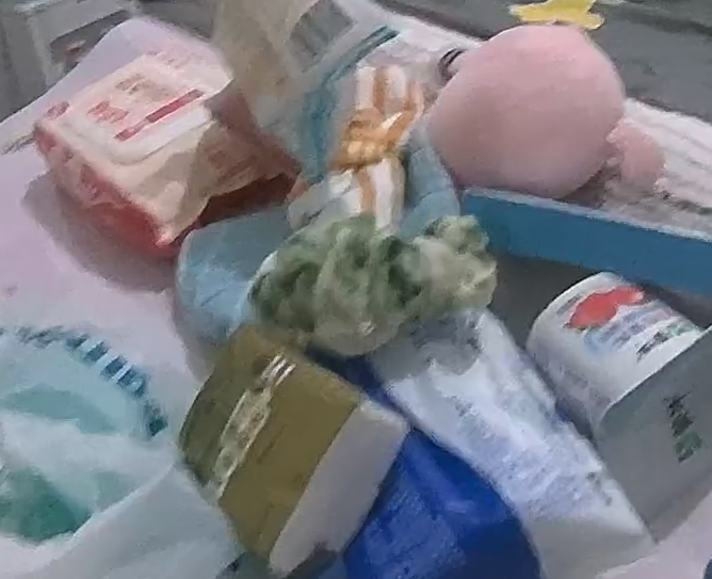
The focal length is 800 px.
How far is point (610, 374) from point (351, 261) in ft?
0.29

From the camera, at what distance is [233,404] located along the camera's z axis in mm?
248

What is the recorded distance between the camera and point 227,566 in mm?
223

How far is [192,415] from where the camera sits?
26.5 centimetres

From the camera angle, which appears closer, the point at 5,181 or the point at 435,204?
the point at 435,204

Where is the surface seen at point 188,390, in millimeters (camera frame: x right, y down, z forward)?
(-62, 35, 285)

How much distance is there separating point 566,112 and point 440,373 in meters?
0.15

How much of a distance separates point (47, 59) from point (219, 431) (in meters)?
1.60

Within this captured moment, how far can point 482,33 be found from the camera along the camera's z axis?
487mm

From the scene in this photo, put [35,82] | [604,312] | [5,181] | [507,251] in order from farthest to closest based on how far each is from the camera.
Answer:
[35,82] → [5,181] → [507,251] → [604,312]

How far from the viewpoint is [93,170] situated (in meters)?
0.43

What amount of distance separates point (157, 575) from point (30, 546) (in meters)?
0.04

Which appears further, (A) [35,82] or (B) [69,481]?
(A) [35,82]

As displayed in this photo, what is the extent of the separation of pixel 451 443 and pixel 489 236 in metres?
0.10

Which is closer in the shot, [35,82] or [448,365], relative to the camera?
[448,365]

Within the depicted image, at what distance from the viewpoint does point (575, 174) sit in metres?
0.35

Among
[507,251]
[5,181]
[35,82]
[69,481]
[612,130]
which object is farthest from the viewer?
[35,82]

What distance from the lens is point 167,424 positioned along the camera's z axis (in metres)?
0.26

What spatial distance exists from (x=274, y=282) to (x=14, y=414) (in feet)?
0.30

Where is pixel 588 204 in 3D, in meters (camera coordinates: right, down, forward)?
(0.112, -0.043, 0.378)

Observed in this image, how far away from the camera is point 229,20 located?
1.177 ft

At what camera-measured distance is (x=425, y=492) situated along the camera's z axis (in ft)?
0.73

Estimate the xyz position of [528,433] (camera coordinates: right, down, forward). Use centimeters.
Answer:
(5.2, 4.3, 23.5)
